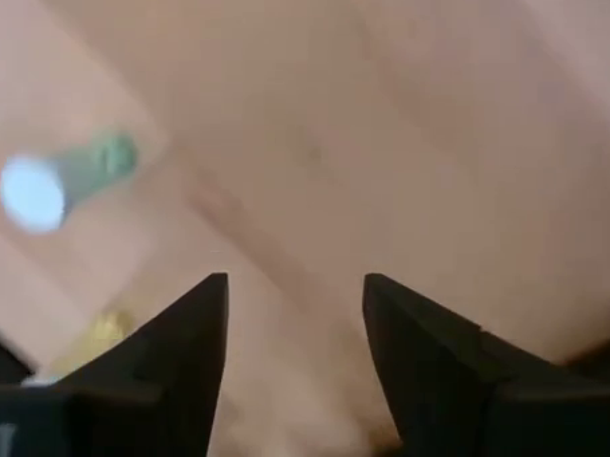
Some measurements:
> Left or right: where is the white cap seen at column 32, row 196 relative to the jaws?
Left.
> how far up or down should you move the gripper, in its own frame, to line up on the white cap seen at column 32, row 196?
Up by 0.006 meters.
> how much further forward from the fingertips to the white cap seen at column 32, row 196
0.056 meters.
